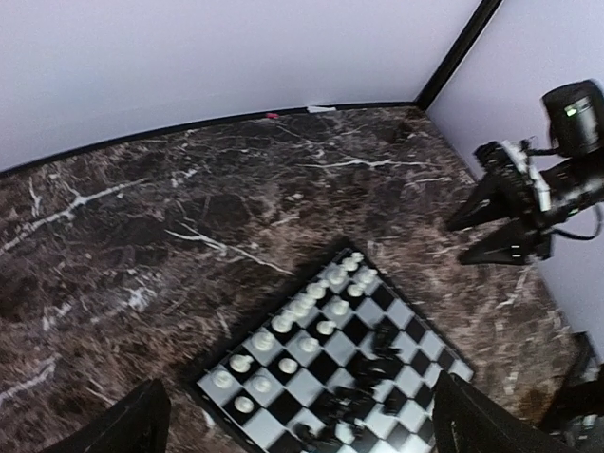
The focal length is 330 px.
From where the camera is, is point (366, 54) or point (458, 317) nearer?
point (458, 317)

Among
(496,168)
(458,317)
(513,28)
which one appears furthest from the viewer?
(513,28)

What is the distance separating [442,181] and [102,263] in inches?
23.77

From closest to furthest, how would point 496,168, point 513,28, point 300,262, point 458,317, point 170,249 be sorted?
1. point 496,168
2. point 170,249
3. point 300,262
4. point 458,317
5. point 513,28

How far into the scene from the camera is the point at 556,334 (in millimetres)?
503

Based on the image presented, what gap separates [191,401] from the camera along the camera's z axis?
292 millimetres

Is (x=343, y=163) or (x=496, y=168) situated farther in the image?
(x=343, y=163)

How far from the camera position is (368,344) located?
1.209 ft

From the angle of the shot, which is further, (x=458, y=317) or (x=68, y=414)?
(x=458, y=317)

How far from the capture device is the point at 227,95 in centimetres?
50.7

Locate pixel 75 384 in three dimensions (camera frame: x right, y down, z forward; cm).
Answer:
(-23.7, 16.6, 25.6)

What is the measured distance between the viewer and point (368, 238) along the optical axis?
476 millimetres

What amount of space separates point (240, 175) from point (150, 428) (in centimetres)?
41.4

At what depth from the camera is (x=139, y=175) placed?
1.349ft

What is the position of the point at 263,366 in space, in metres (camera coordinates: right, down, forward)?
(-0.040, 0.147, 0.320)

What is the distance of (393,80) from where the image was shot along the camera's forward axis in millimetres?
685

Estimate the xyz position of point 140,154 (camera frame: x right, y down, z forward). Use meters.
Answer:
(-0.236, -0.106, 0.429)

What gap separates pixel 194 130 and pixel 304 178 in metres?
0.191

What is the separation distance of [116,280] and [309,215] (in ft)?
0.893

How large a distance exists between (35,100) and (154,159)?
0.201 meters

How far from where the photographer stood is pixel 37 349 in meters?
0.256

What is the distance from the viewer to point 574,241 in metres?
0.555

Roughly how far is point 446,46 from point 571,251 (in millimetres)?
559
